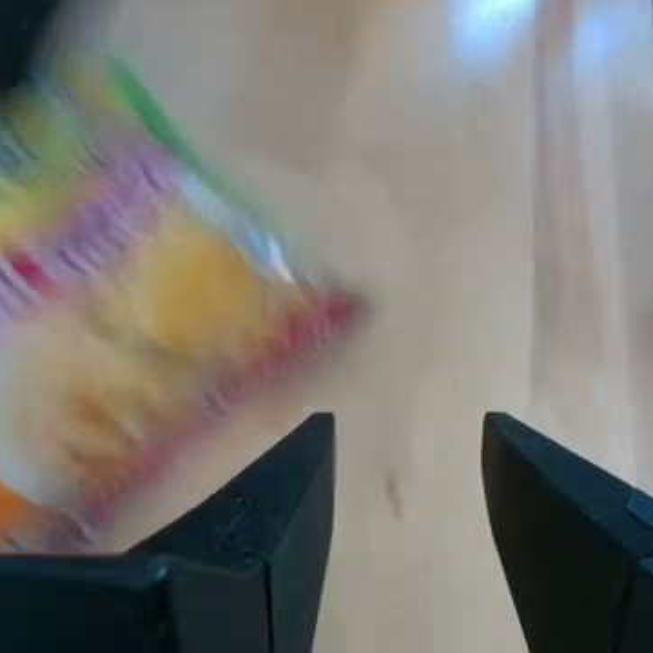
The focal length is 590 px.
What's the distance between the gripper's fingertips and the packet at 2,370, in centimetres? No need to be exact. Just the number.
12
